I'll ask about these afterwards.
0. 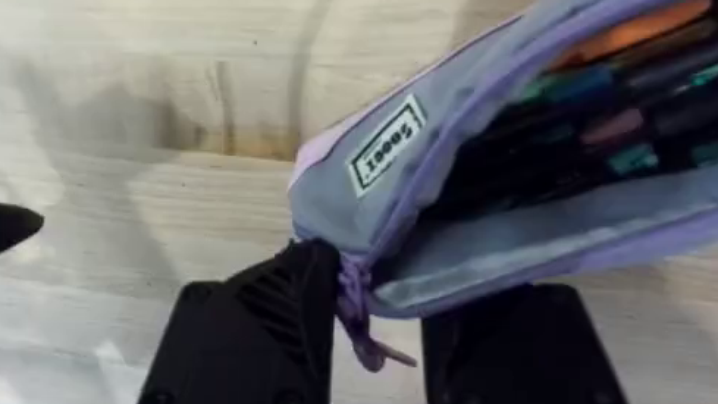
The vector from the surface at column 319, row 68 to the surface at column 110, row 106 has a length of 0.11 m.
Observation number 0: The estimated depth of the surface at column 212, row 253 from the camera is 0.29 m.
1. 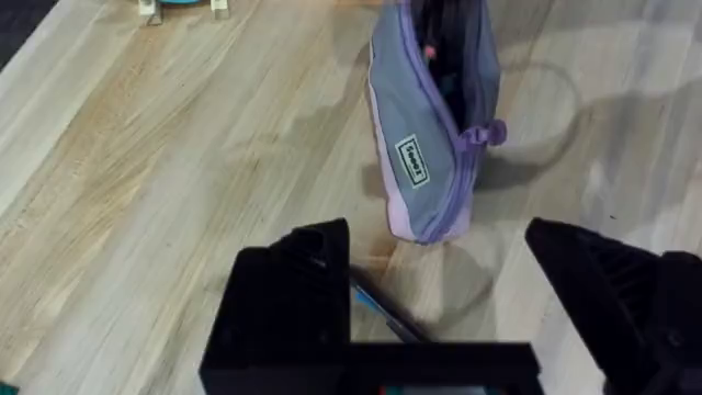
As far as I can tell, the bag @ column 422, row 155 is 0.30 m from the camera.
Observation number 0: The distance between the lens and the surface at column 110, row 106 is 0.28 m.
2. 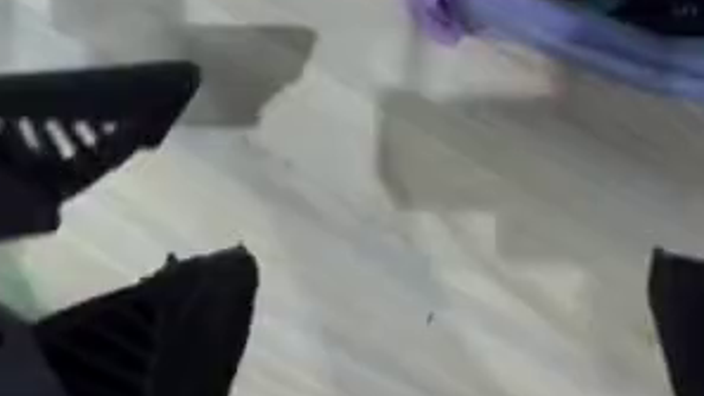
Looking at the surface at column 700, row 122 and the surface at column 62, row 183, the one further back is the surface at column 700, row 122.
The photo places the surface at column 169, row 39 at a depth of 0.40 m.
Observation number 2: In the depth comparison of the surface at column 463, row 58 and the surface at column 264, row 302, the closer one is the surface at column 463, row 58.
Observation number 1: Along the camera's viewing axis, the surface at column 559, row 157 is 0.38 m out.
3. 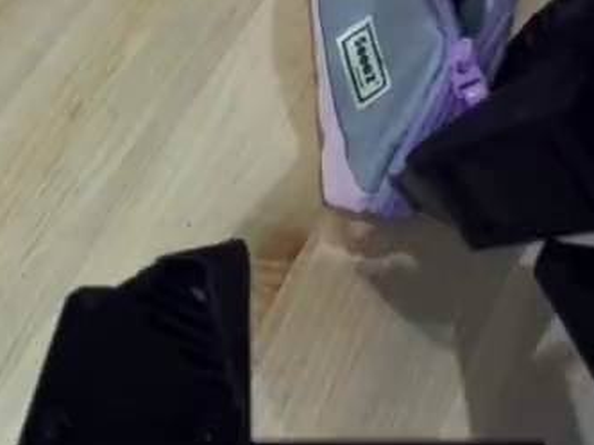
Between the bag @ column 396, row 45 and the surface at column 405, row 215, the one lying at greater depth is the surface at column 405, row 215.
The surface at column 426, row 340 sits 0.31 m from the camera.
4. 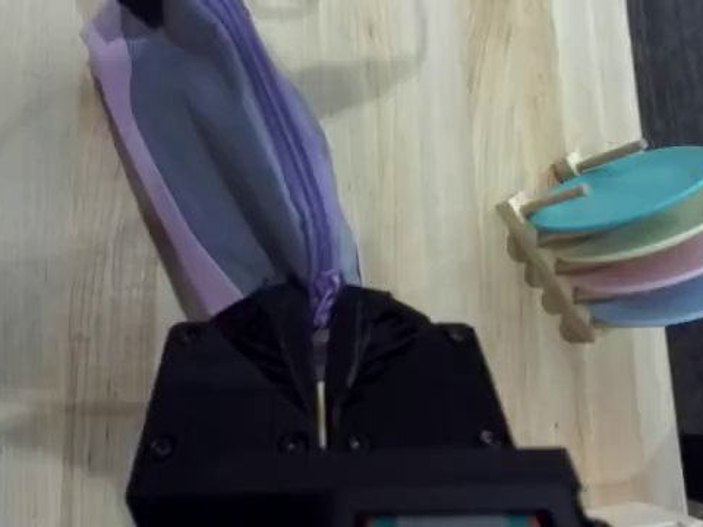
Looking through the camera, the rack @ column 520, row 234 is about 0.41 m away.
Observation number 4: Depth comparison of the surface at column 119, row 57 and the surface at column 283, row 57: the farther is the surface at column 283, row 57.
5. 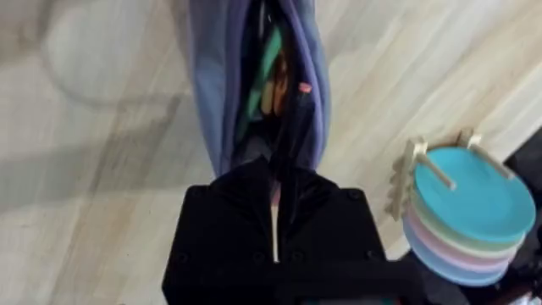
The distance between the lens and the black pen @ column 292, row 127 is 0.18 m.
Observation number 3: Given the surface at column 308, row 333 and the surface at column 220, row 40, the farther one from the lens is the surface at column 220, row 40.
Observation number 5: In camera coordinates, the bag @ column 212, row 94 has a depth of 0.20 m.
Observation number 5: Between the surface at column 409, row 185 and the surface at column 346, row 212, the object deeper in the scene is the surface at column 409, row 185.
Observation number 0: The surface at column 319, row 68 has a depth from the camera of 0.25 m.
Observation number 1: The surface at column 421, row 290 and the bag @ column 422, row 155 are 0.12 m apart.
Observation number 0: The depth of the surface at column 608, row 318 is 0.26 m.
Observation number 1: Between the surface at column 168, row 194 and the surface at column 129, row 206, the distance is 0.03 m.
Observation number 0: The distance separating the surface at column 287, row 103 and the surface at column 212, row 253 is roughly 0.09 m.
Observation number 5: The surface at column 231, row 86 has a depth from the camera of 0.20 m.
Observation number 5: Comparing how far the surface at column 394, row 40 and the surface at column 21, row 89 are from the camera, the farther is the surface at column 394, row 40.
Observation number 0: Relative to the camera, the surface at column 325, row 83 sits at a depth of 0.25 m.
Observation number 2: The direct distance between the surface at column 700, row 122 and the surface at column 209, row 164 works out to 0.22 m.
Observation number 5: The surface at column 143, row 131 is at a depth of 0.29 m.
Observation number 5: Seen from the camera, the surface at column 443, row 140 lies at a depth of 0.37 m.
